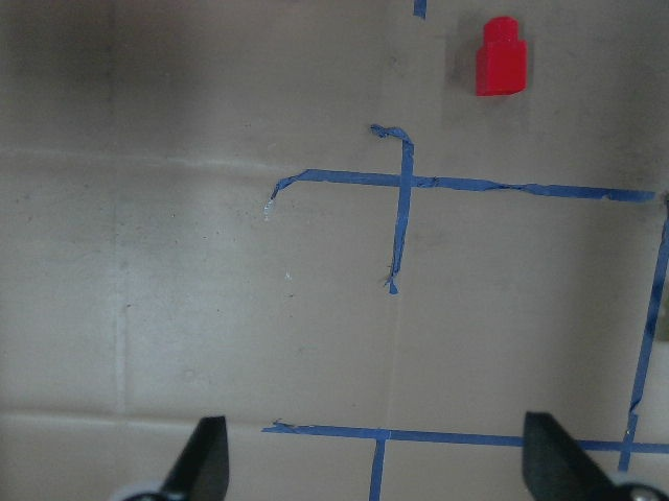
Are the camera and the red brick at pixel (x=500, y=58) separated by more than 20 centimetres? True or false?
True.

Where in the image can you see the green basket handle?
No green basket handle in view.

